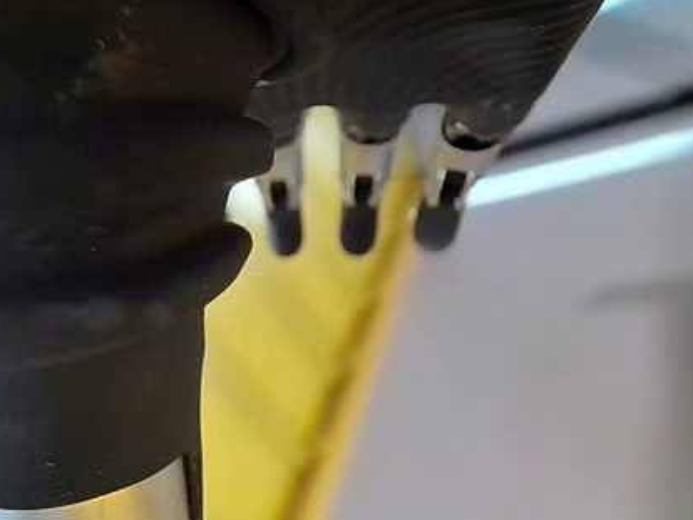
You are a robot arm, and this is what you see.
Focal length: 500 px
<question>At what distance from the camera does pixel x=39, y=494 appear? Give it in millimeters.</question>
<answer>71 mm</answer>
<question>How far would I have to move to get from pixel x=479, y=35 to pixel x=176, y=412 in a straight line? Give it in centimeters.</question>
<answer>8.4 cm</answer>
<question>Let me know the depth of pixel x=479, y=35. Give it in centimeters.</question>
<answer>9.7 cm</answer>
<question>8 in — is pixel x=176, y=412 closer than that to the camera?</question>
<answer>Yes</answer>
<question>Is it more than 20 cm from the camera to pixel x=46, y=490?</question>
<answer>No</answer>
